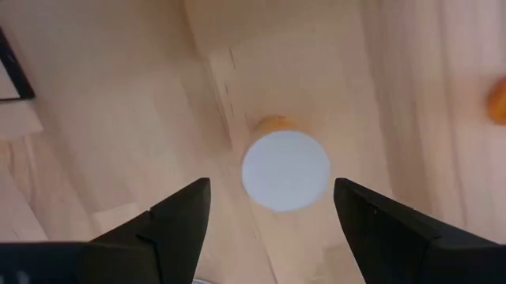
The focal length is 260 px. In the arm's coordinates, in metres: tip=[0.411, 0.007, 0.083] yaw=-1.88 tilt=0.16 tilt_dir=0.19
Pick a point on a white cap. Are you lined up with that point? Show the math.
White cap: at (285, 162)
Going straight down, the gripper lands at: (275, 170)
Offset right in the image ≈ 0.005 m
Offset up in the image ≈ 0.004 m
Image right, in the arm's axes = (cos(yaw), sin(yaw)) = (cos(-1.88), sin(-1.88)) = (-0.304, -0.953)
Image up, in the arm's axes = (-sin(yaw), cos(yaw)) = (0.953, -0.304)
Move = offset right * image right + offset up * image up = 0.005 * (-0.304, -0.953) + 0.004 * (0.953, -0.304) = (0.002, -0.006) m
New position = tip + move = (0.411, 0.007) + (0.002, -0.006) = (0.413, 0.001) m
Distance to move = sqrt(0.002^2 + (-0.006)^2) = 0.006 m
Lined up (within 0.02 m)? 0.006 < 0.02, so yes
